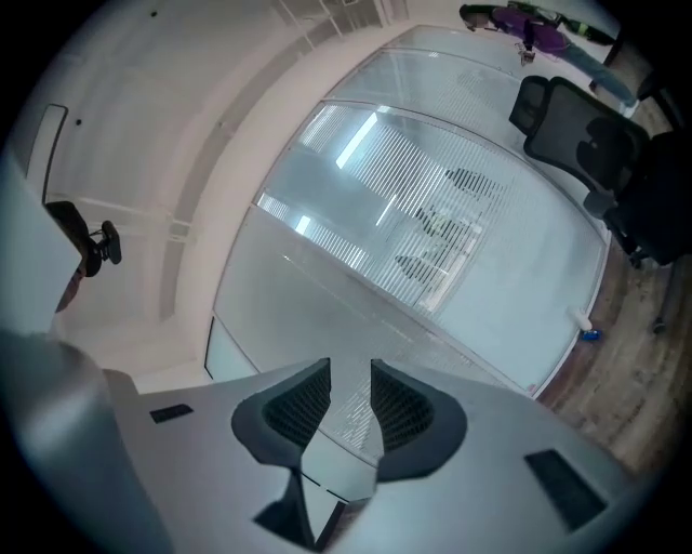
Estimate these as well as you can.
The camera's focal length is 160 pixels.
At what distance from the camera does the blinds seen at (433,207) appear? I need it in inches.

~27.0 inches

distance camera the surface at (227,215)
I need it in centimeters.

~124.8 centimeters

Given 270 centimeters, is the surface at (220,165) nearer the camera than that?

yes

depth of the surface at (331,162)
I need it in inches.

~34.9 inches

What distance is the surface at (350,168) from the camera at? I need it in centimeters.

~83.9 centimeters

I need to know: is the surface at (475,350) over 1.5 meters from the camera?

no

